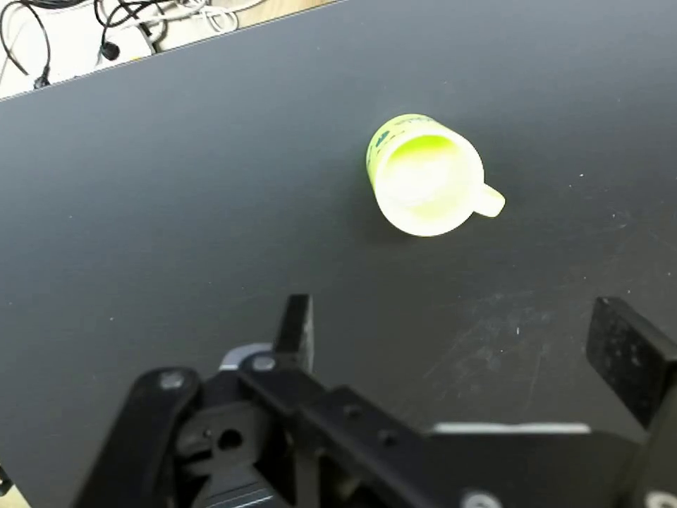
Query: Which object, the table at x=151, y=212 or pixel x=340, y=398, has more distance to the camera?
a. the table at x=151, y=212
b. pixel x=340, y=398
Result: a.
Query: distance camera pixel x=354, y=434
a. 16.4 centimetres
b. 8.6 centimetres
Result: b.
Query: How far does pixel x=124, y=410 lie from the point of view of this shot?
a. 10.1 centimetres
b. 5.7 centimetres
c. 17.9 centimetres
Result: a.
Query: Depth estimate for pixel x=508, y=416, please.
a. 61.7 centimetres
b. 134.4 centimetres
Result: a.
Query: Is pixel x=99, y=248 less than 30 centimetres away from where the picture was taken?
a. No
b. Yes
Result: a.
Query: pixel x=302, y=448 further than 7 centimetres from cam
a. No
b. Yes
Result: b.
